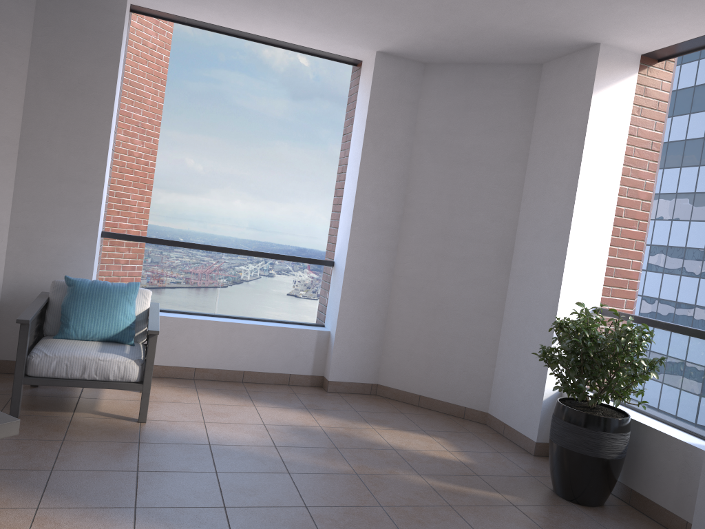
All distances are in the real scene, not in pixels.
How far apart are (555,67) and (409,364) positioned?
2.64 metres

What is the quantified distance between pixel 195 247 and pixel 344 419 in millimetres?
1887

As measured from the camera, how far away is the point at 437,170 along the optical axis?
516 centimetres

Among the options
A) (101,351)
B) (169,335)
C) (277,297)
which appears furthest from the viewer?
(277,297)

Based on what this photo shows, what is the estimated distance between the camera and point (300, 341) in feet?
17.3

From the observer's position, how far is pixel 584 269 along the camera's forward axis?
4299 mm

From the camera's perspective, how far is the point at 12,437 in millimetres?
3325

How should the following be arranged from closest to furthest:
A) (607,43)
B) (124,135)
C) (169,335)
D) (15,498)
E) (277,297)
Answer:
(15,498) → (607,43) → (169,335) → (277,297) → (124,135)

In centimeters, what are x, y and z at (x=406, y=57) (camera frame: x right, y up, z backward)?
(45, 174, -514)

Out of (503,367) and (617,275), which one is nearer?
(617,275)

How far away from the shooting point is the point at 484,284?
16.3ft

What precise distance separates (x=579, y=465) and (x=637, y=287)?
1.66 meters

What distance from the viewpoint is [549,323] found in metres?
4.32

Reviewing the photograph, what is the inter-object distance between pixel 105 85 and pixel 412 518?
3.62 metres

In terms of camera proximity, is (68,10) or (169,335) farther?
(169,335)

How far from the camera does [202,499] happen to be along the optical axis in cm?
293

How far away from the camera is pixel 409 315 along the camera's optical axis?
524 cm

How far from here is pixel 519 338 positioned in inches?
183

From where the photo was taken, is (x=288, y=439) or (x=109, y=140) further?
(x=109, y=140)

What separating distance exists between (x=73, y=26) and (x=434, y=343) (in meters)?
3.66

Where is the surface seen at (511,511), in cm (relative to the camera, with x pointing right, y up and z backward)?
(86, -134, -331)

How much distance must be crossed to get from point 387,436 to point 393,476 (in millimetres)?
727

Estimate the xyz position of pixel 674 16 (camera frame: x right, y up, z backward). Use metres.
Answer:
(1.90, 1.46, -3.60)
